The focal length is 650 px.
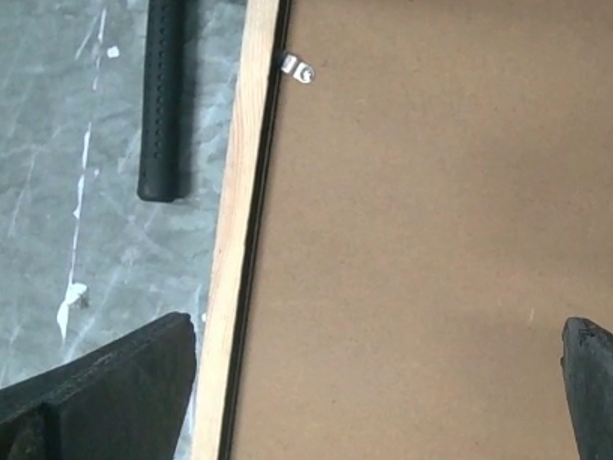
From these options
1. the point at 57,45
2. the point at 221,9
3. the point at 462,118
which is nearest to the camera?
the point at 462,118

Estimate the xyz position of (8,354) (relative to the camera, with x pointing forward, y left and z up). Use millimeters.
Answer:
(382, 162, -68)

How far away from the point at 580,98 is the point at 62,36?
26.2 centimetres

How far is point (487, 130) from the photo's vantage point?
0.263m

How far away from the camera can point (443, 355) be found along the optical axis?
27.3 centimetres

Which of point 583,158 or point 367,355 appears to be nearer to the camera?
point 583,158

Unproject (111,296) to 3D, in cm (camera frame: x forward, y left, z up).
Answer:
(35.3, 9.9, -3.5)

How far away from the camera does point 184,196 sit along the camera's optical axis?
33.3cm

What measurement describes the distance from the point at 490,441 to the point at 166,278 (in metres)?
0.176

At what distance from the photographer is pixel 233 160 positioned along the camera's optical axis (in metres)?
0.300

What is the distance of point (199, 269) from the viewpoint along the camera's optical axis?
332mm

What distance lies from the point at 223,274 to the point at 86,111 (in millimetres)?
121

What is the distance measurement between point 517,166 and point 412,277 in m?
0.065

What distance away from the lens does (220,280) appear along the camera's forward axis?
0.999 ft

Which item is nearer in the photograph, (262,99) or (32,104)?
(262,99)

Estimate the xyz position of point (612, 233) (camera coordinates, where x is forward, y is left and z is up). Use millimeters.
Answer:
(245, -121, -1)

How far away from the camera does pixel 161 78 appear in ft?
1.046

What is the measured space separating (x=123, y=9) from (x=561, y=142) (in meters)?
0.225

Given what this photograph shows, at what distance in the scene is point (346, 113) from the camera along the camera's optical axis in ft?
0.942

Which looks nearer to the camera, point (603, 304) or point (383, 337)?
point (603, 304)

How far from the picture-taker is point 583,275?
249mm

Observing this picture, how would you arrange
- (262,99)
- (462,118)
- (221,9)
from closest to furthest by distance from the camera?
(462,118)
(262,99)
(221,9)

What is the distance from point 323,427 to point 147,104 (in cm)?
17.2
